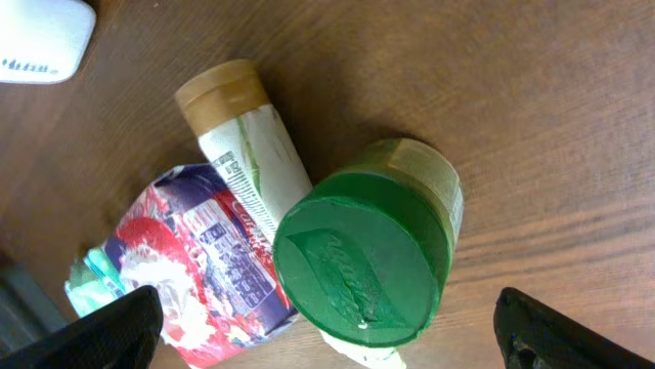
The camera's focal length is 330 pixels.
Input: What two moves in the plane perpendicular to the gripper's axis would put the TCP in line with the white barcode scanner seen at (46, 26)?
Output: left 19.4 cm and up 7.5 cm
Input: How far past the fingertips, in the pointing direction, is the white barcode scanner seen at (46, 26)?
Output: 17.9 cm
